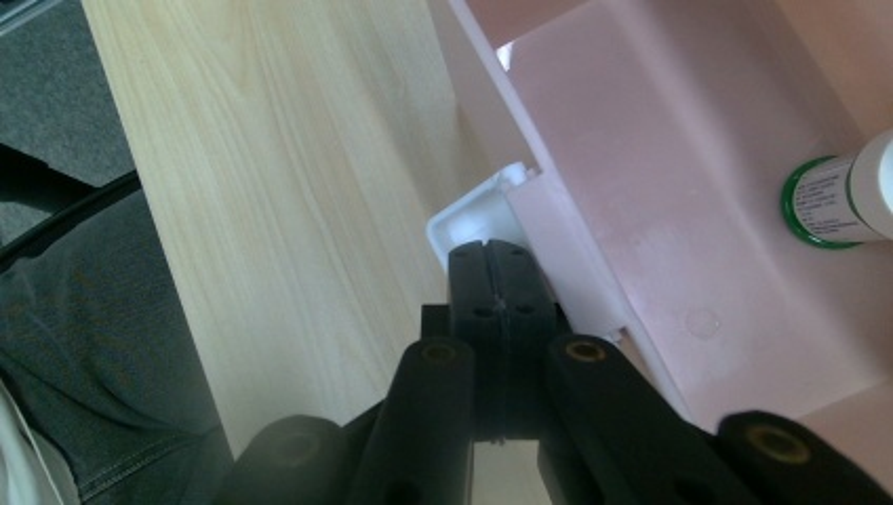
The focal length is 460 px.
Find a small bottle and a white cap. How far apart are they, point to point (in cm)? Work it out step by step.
Small bottle: at (839, 188), depth ≈ 16.5 cm
White cap: at (872, 167), depth ≈ 14.6 cm
Offset in the image plane ≈ 0.7 cm
Depth offset = 16.5 - 14.6 = 1.9 cm
Total distance = √(offset in the image plane² + depth offset²) = √(0.7² + 1.9²) = 2.0 cm
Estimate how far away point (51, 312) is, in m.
0.312
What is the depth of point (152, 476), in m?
0.317
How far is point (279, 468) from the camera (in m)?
0.053
